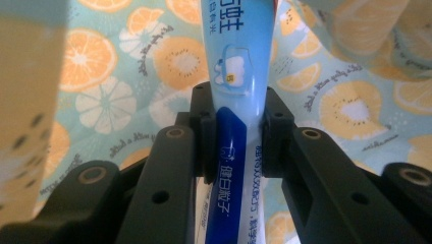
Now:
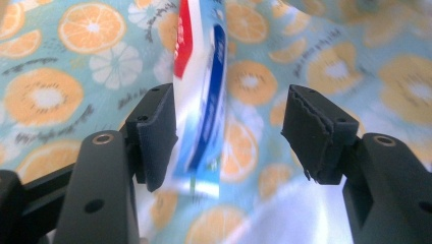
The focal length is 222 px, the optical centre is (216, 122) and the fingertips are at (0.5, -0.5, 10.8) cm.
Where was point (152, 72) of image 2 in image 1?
[147, 112]
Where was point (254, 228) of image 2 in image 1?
out of view
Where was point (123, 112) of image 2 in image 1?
[118, 159]
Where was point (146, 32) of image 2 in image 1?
[139, 63]
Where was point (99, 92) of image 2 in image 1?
[87, 138]
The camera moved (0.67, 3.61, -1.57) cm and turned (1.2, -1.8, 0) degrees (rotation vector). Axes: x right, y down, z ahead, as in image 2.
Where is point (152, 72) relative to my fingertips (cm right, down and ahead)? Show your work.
In image 1: (147, 112)
Lens distortion: small
Without the rotation = (147, 112) rotated by (-1.2, 1.8, 0) degrees = (155, 117)
Disparity in y = 117 - 72 = 45 px
Pixels from centre = 117 - 122 = -5 px
Depth = (focal length · move down - pixels from centre · move ahead) / disparity = (222 · 3.61 - (-5) · (-1.57)) / 45 = (801.42 - 7.85) / 45 = 793.57 / 45 = 17.6 cm
Right of the camera = (x - centre x) · depth / focal length = (152 - 216) · 17.6 / 222 = -5.1 cm
Down from the camera = (y - centre y) · depth / focal length = (72 - 122) · 17.6 / 222 = -4.0 cm
From the fingertips = (right, down, depth) - fingertips = (-5.1, -4.0, 17.6) - (0.5, -0.5, 10.8) = (-5.6, -3.5, 6.8) cm
Between the fingers? no
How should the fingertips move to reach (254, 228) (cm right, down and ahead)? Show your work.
In image 1: out of view, so can't triangulate
Estimated depth ≈ 15.7 cm
Right of the camera = (x - centre x) · depth / focal length = (254 - 216) · 15.7 / 222 = 2.7 cm
Down from the camera = (y - centre y) · depth / focal length = (228 - 122) · 15.7 / 222 = 7.5 cm
From the fingertips = (right, down, depth) - fingertips = (2.7, 7.5, 15.7) - (0.5, -0.5, 10.8) = (2.2, 8.0, 4.9) cm
Between the fingers? no
